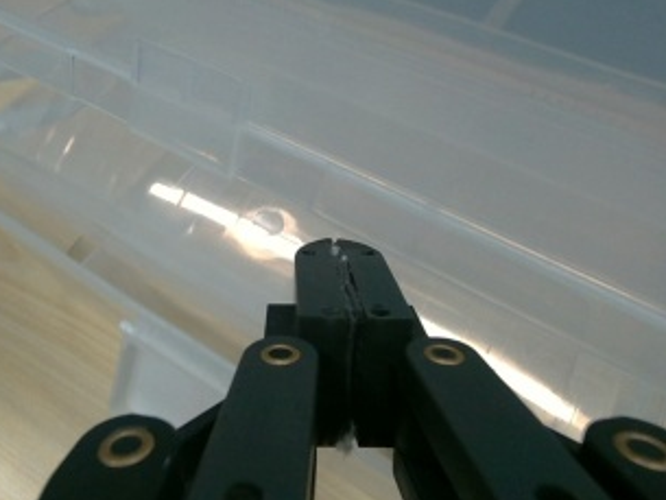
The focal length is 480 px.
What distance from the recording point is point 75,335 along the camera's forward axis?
0.27 meters

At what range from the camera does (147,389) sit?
258 mm

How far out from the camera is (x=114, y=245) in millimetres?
308

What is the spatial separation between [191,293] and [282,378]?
241mm

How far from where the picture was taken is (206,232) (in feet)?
1.05

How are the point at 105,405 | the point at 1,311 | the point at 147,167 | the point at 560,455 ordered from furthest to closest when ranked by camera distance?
the point at 147,167 > the point at 1,311 > the point at 105,405 > the point at 560,455

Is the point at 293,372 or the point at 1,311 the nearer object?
the point at 293,372

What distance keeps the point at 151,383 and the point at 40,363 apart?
0.223 ft

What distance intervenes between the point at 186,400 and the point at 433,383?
8.61 inches

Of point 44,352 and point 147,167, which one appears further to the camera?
point 147,167

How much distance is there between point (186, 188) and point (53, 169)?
10.4cm

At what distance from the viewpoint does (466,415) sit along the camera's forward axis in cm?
6.3

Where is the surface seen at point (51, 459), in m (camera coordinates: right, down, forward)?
(-0.148, 0.110, 0.235)

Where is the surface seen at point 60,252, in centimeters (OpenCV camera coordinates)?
(-17.7, 0.1, 29.3)

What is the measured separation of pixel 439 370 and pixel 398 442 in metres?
0.02

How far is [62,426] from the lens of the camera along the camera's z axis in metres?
0.24

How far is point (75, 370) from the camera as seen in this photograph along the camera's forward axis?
0.26 metres

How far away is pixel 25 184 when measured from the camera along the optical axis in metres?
0.33

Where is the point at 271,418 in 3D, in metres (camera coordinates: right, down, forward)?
(-0.008, 0.022, 0.061)

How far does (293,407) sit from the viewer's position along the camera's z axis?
0.207 feet

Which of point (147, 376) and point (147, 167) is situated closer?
point (147, 376)

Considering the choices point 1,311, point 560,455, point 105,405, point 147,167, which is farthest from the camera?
point 147,167
